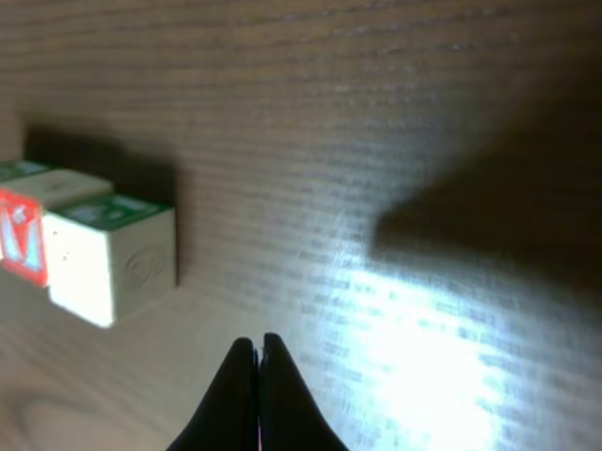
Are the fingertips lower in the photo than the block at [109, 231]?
Yes.
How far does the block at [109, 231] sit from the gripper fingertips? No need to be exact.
2 inches.
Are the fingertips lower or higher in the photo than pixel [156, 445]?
Higher.
